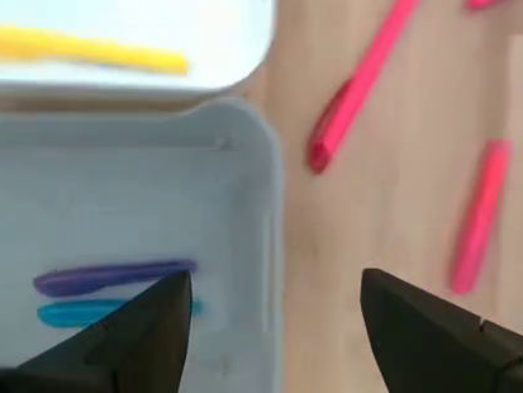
<question>To grab the purple marker near (114, 278), should the operator jog the gripper to the right or left, as seen in the camera image?
a) right b) left</question>
<answer>b)</answer>
<question>Tapping the purple marker near (114, 278) on its left edge sends it which way, away from the centre or toward the centre of the image?
a) away from the centre b) toward the centre</question>
<answer>b)</answer>
<question>Where would you grab the blue marker near (81, 313), its right or left side, to pull it out toward the nearest side edge of the image?
a) left b) right</question>
<answer>a)</answer>
